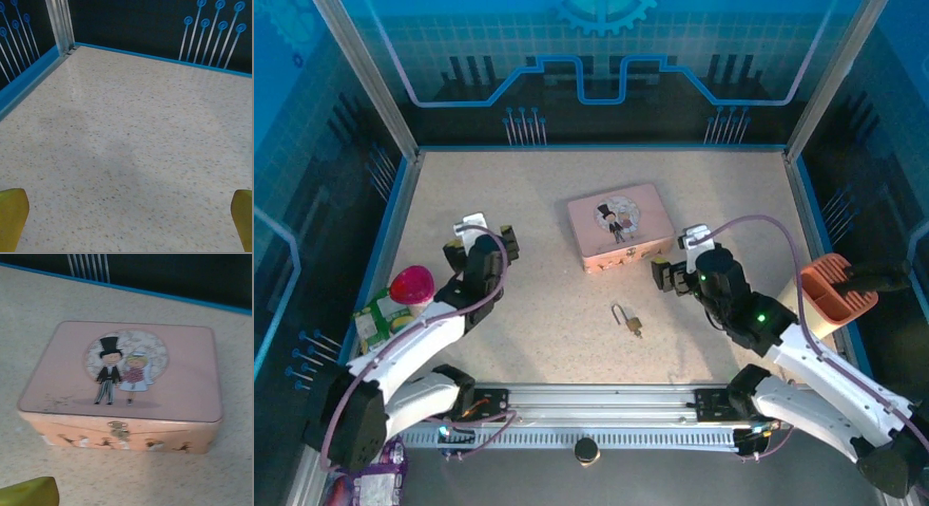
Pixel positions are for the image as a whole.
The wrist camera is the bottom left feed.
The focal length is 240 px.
With respect to the fingers, the pink tin located at [123, 374] is located on the left.
For the fingertips to be even with the pink tin located at [123, 374], the arm must advance 219 mm.
